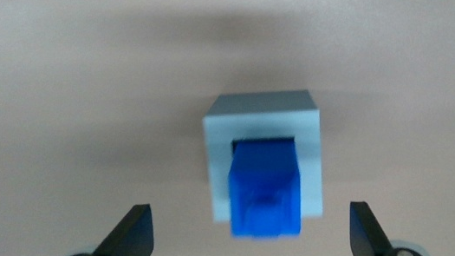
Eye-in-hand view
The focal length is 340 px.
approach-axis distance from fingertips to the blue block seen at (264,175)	5.6 cm
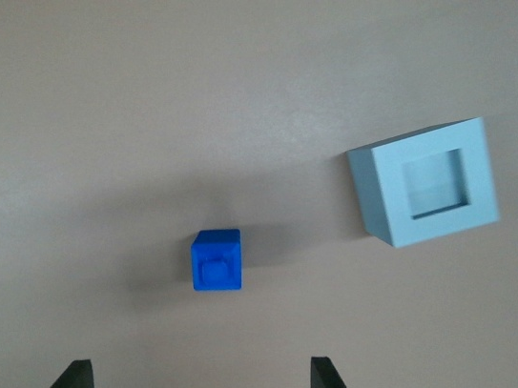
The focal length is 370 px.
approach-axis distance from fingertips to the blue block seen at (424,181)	17.5 cm
